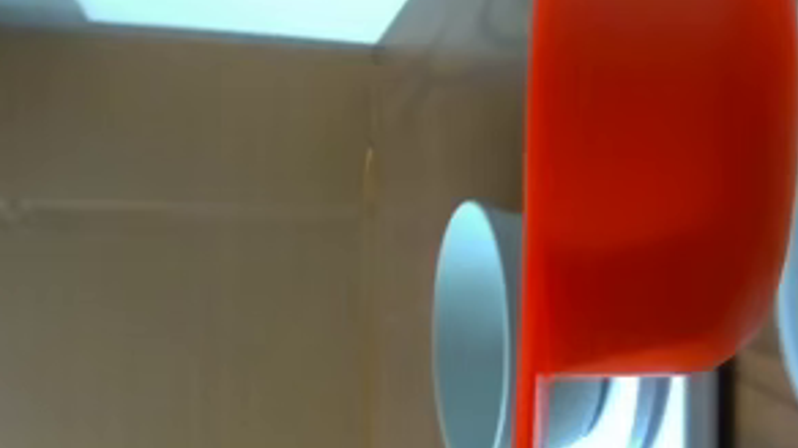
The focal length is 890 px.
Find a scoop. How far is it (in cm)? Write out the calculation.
Location: (665, 56)
Endpoints: (528, 223), (784, 235)
Apparent span = sqrt((784 - 528)**2 + (235 - 223)**2) = 256 px
Actual span ~ 2.9 cm
Depth = focal length * actual span / apparent span = 890 * 2.9 / 256 = 10.1 cm
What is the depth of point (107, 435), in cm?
106.9
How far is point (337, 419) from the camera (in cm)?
114.7
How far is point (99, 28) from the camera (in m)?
1.076
